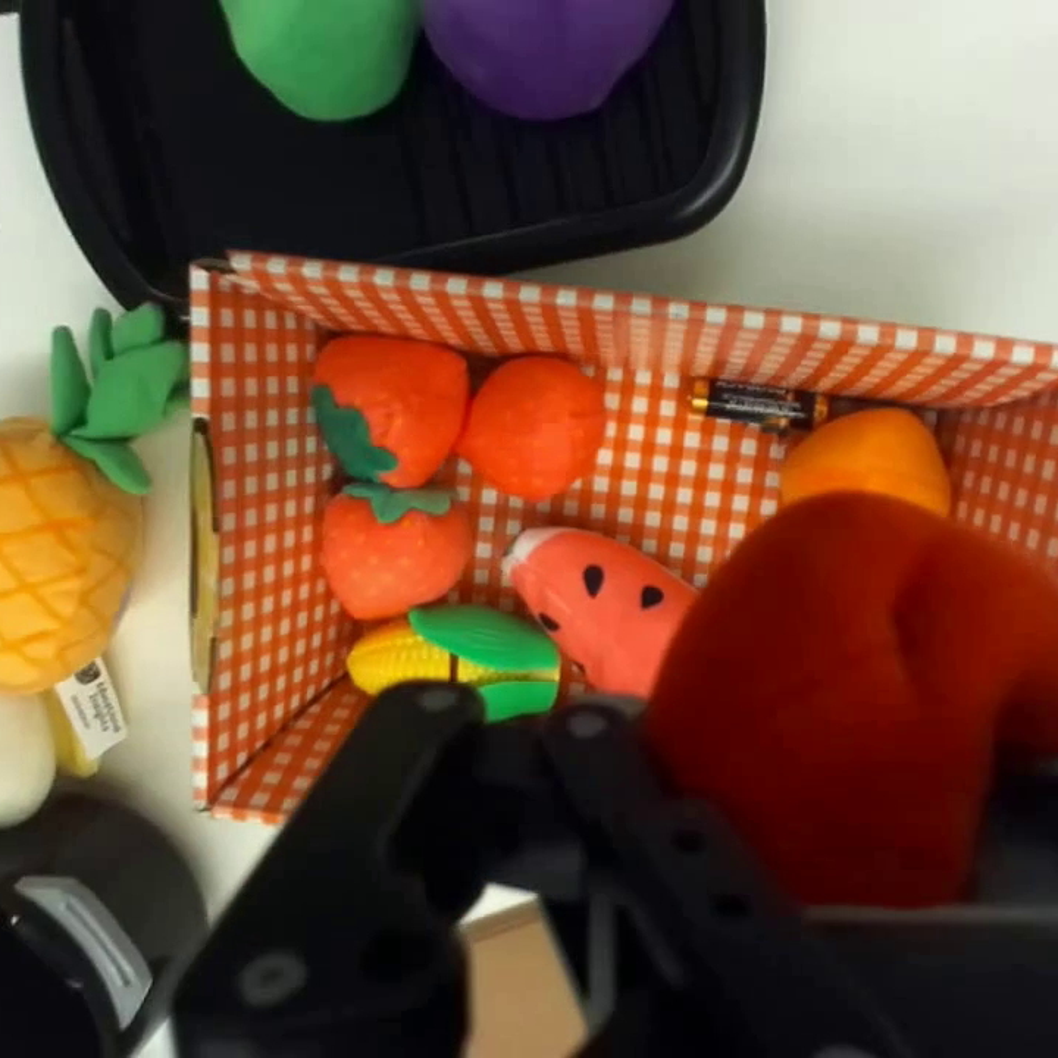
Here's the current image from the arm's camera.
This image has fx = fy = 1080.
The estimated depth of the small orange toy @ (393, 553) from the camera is 37.0 cm.
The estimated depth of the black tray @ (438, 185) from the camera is 39.9 cm.
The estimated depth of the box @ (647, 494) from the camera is 39.7 cm.
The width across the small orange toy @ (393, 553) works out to 5.1 cm.
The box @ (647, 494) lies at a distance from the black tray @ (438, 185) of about 13.8 cm.
